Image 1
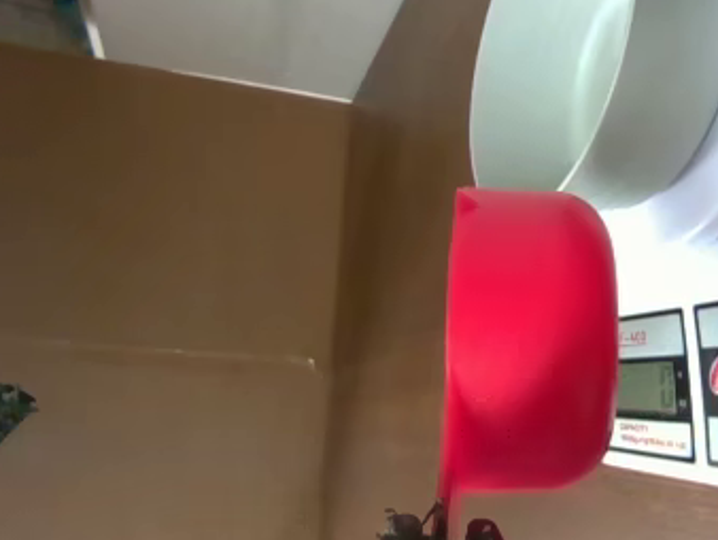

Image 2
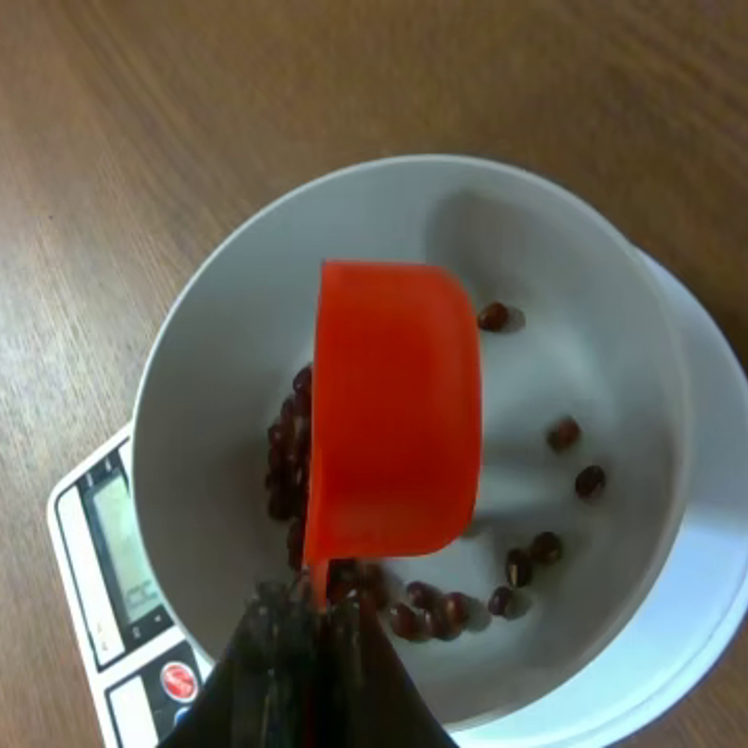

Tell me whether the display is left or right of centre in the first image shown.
Right
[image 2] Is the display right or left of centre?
Left
